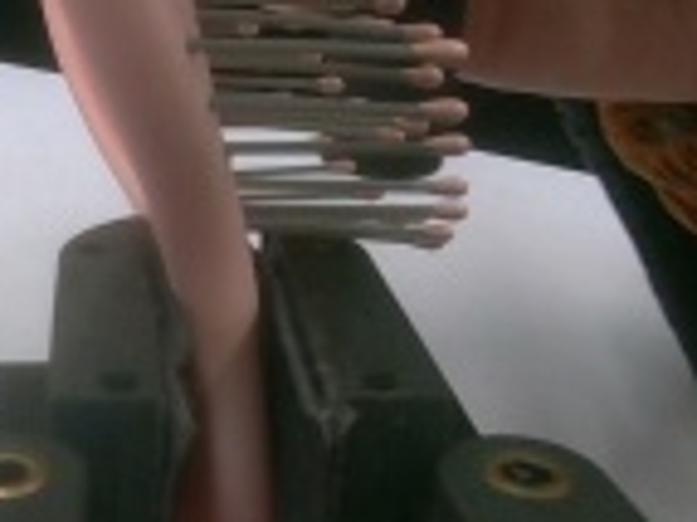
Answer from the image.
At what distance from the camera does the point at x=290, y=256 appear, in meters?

0.098 m.

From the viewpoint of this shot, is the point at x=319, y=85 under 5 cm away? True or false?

False.

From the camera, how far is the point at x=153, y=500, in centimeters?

7.7 cm.

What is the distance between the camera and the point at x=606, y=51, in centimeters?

22.0 cm.

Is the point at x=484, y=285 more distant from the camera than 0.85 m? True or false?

False.

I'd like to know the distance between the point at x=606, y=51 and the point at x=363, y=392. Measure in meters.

0.157 m.

